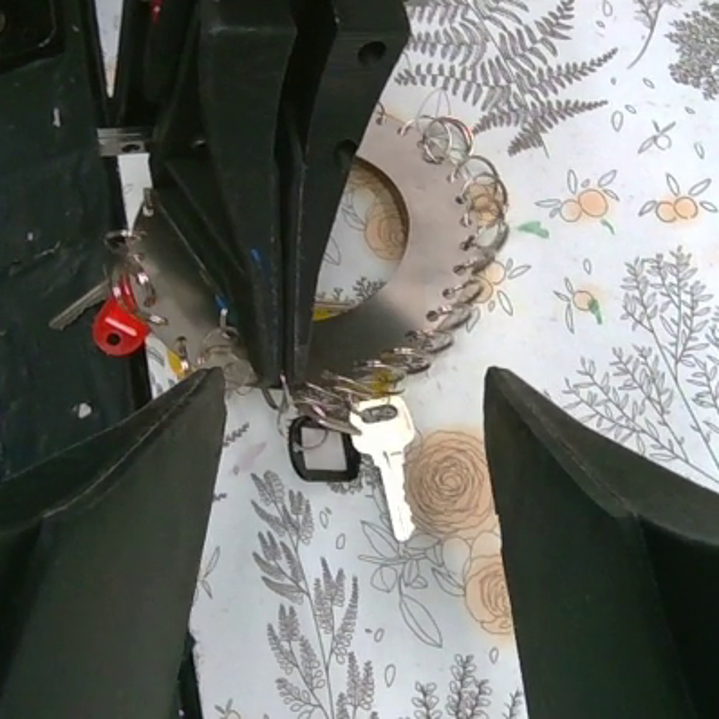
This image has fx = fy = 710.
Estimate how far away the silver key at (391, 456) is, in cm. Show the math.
Actual size ~ 5.2 cm
Edges: (371, 397), (415, 527)
Size in the image = sqrt((415 - 371)**2 + (527 - 397)**2) = 137 px
Distance = focal length * actual size / size in the image = 710 * 5.2 / 137 = 26.9 cm
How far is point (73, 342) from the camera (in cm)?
30.5
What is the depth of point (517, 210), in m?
0.297
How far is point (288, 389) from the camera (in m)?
0.245
